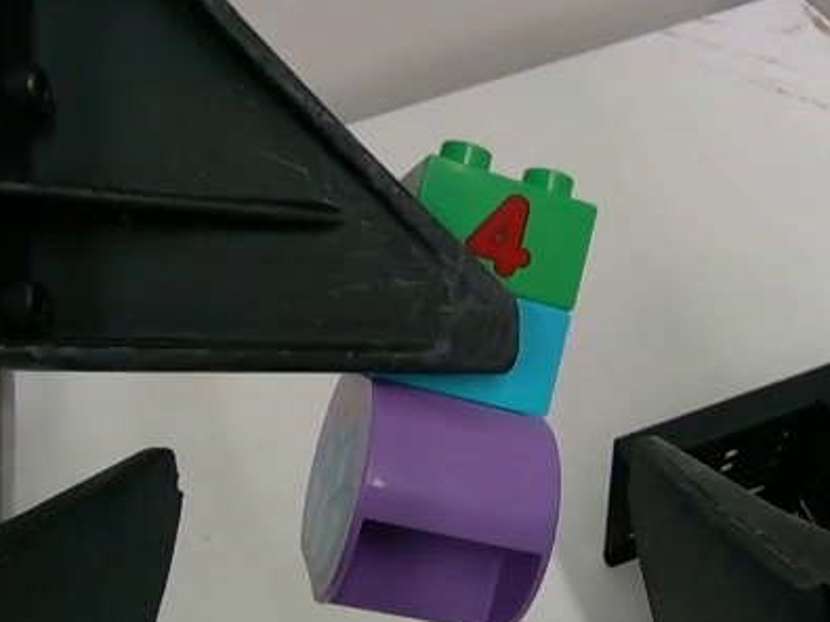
The gap from the gripper tips to the green lego is around 47 millimetres.
